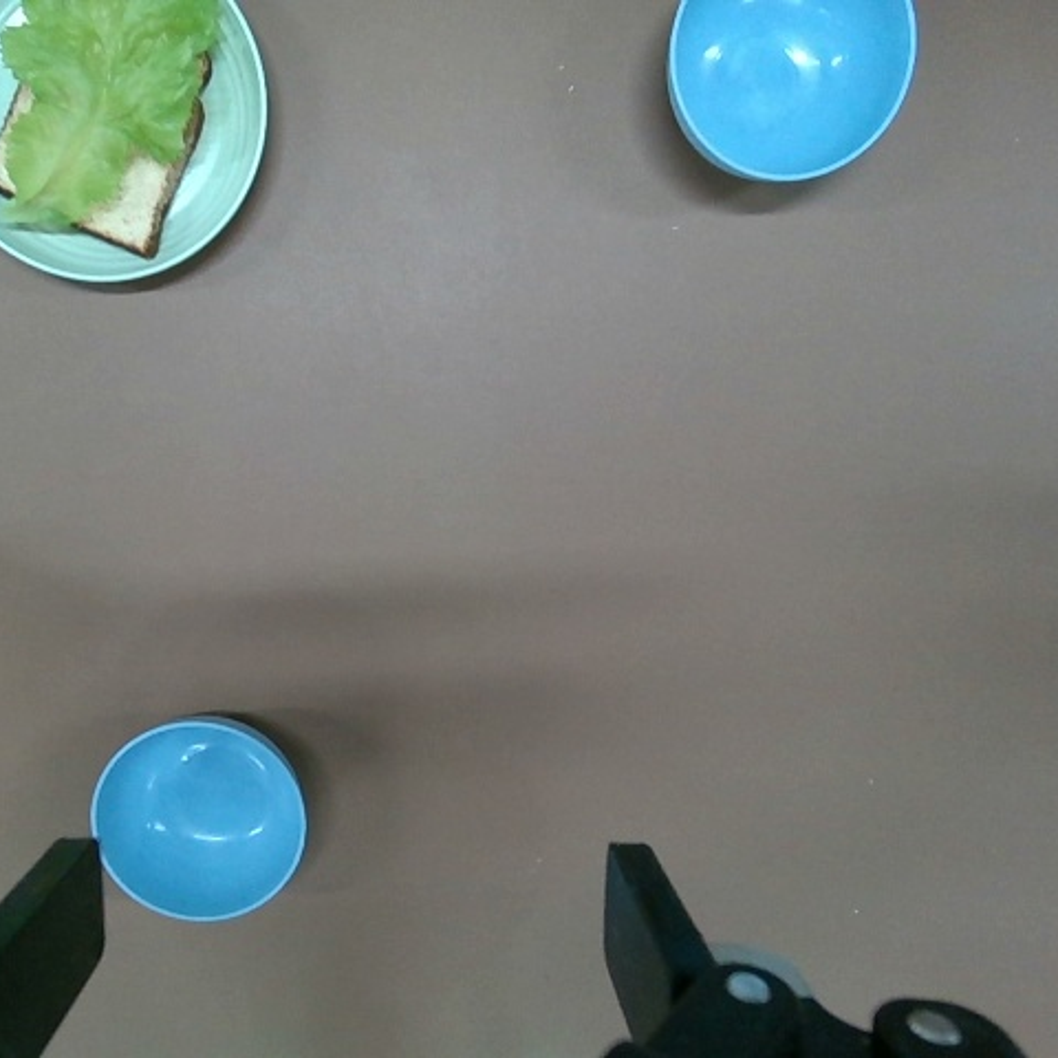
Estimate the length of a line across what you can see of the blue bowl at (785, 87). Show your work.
Physical span ≈ 12.7 cm
Edges: (671, 90), (907, 90)
Span in pixels = 907 - 671 = 236 px
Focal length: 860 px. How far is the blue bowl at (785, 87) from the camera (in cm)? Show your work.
Depth = focal length × physical span / span in pixels = 860 × 12.7 / 236 = 46.3 cm
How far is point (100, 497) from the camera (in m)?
0.56
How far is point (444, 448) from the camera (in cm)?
55.1
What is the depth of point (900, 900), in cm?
61.1
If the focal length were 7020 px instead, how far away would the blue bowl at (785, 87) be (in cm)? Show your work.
Depth = focal length × physical span / span in pixels = 7020 × 12.7 / 236 = 377.8 cm
